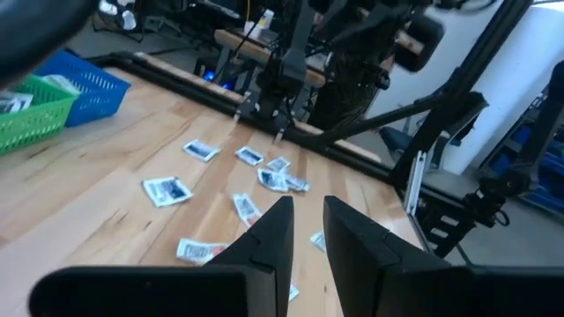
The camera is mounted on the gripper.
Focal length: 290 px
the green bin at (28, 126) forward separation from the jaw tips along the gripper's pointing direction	215 mm
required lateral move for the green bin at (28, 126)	left
